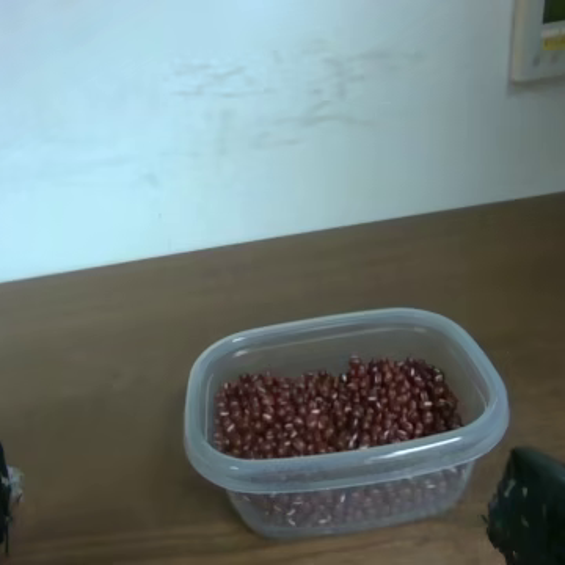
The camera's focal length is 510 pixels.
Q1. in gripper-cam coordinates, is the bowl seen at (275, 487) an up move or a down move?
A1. Down

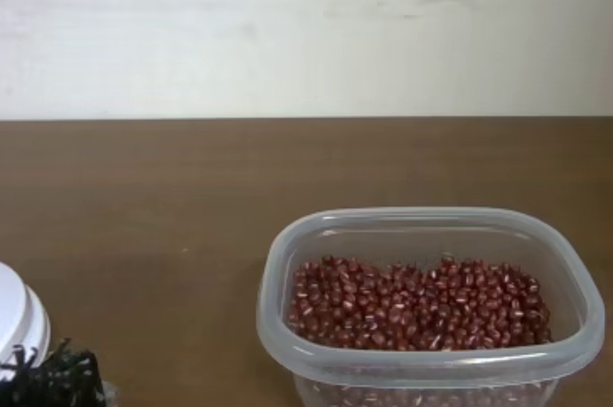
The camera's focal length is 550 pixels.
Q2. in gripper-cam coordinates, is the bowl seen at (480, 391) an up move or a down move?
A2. Down

